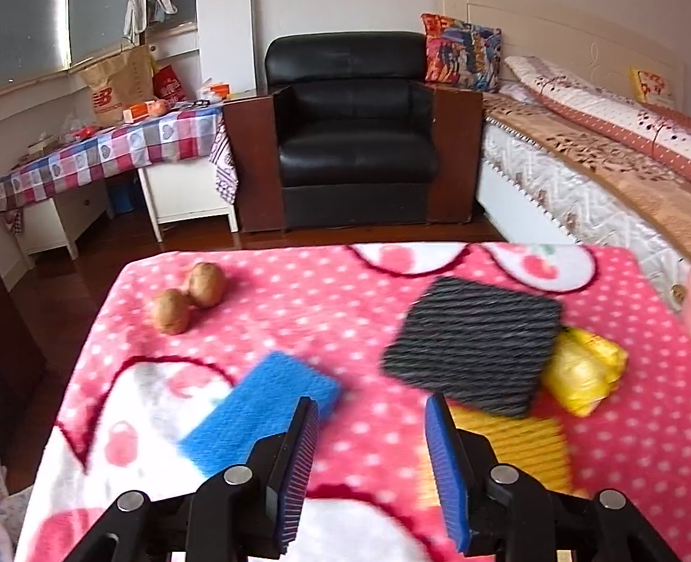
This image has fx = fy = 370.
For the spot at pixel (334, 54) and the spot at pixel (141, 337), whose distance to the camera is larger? the spot at pixel (334, 54)
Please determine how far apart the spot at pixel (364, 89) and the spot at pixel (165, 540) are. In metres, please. 1.708m
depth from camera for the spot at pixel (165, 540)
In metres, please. 0.060m
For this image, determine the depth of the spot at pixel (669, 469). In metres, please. 0.137m
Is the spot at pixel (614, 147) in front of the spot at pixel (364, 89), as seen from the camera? yes
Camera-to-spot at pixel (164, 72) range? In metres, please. 1.565m
